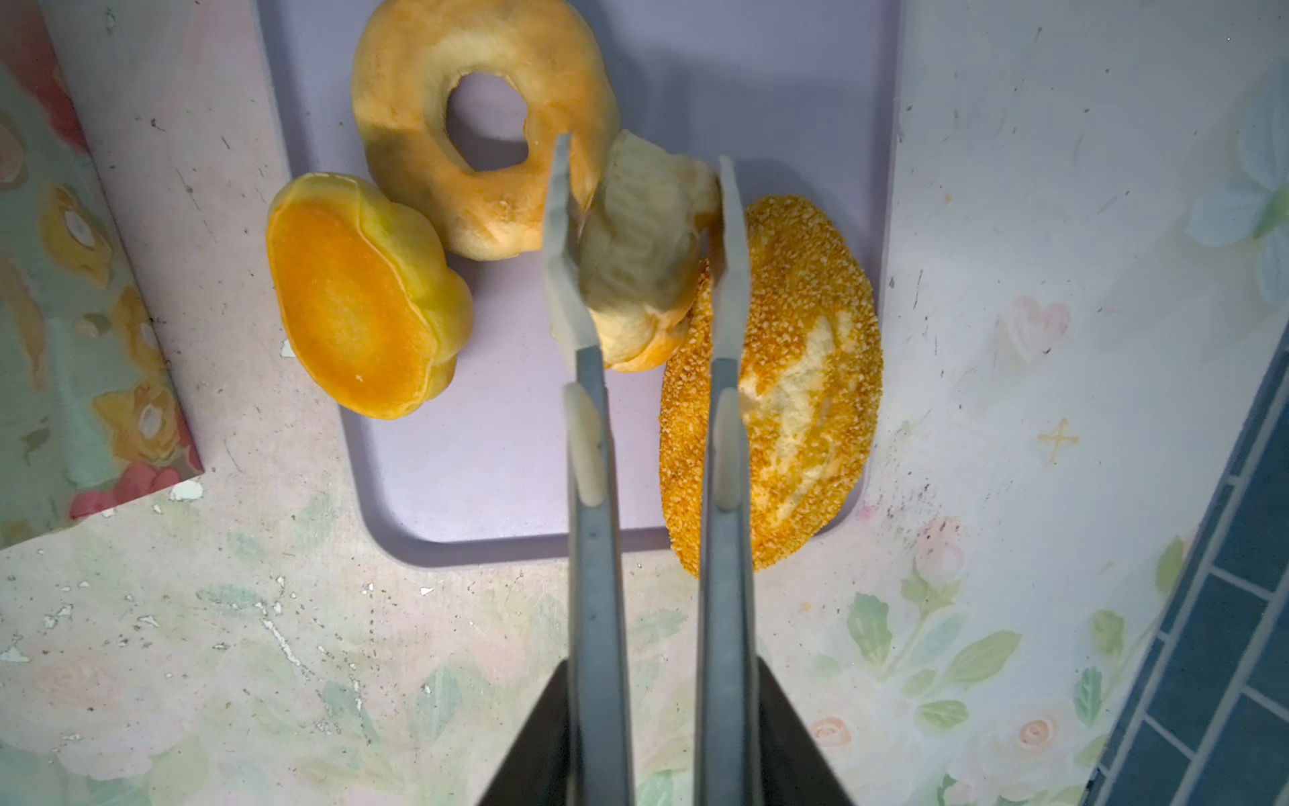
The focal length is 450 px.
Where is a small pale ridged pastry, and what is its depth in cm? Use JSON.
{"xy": [641, 257], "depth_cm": 14.5}
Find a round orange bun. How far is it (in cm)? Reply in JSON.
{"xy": [362, 299], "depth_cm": 16.9}
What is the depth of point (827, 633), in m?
0.28
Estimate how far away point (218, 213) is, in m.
0.21
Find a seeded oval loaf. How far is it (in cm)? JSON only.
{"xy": [789, 390], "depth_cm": 18.0}
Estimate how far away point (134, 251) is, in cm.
20.8
